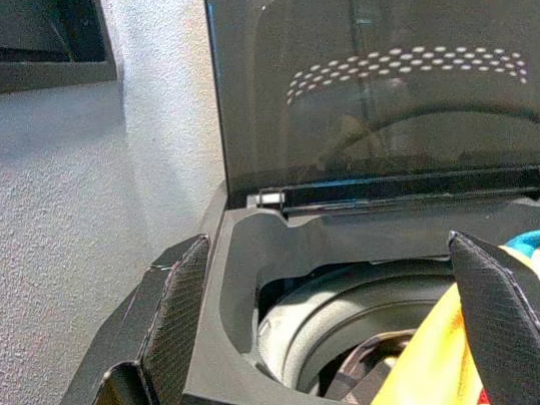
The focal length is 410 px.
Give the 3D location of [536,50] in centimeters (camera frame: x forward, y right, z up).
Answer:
(42.8, 28.7, 16.4)

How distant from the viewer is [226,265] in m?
0.379

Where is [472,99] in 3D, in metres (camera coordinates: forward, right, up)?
(0.451, 0.228, 0.115)

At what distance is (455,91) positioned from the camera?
0.448m

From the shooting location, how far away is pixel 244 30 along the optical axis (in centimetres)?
42.8

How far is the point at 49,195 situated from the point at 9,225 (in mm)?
71

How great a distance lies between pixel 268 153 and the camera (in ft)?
1.565

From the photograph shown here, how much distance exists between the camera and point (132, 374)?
0.069 meters

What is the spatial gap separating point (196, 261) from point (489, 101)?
1.497 feet

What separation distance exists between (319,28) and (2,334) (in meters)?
0.408

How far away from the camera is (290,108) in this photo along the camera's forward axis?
0.456m

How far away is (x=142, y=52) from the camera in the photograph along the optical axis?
2.001 feet

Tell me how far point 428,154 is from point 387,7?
0.172 m

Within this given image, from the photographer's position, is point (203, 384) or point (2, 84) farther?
point (2, 84)

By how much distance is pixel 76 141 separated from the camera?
1.592ft

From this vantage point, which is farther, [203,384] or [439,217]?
[439,217]

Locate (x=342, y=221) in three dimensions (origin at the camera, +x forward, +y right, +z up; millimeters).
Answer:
(486, 87, -22)

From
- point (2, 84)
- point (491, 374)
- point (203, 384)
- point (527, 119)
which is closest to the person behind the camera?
point (491, 374)

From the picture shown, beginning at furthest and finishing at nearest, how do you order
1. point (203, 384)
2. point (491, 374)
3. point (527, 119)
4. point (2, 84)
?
point (527, 119)
point (2, 84)
point (203, 384)
point (491, 374)

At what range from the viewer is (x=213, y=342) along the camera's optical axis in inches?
10.47

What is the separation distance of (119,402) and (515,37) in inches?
19.80

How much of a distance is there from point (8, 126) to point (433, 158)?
1.458 feet

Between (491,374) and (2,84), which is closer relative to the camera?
(491,374)
